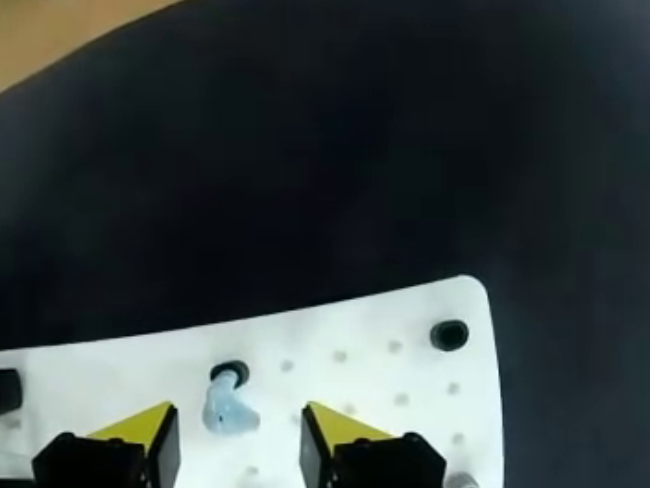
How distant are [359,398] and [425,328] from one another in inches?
1.38

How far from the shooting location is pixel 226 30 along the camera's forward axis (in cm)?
17.9

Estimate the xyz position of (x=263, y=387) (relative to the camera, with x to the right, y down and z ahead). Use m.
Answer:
(-0.022, 0.053, 0.137)

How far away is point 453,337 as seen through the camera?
0.421 feet

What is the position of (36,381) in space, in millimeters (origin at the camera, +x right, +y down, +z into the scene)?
(-136, 66, 141)

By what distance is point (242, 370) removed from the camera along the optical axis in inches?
5.24

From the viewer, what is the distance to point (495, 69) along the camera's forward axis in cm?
16.4

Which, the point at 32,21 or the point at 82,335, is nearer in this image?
the point at 82,335

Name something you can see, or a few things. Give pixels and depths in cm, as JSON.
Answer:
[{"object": "blue earbud", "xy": [228, 411], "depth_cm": 10.5}]

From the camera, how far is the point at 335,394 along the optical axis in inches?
5.33

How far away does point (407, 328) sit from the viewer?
0.139m

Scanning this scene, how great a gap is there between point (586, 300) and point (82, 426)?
0.228 m

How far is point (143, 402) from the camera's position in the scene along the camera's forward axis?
13.8 cm

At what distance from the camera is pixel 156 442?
0.275ft

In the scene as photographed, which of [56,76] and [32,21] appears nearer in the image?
[56,76]

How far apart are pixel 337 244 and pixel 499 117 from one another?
3.77 inches

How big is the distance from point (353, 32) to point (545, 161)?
108 mm

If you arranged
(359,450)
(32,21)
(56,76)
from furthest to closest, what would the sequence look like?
(32,21) > (56,76) > (359,450)
